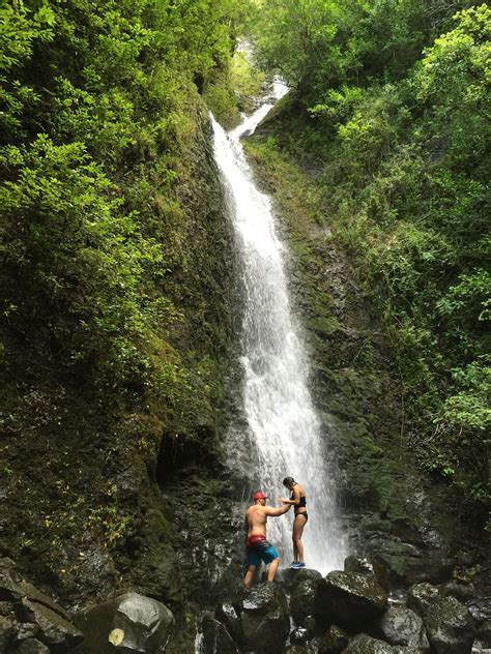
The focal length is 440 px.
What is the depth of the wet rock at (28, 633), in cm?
337.8
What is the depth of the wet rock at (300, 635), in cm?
535.2
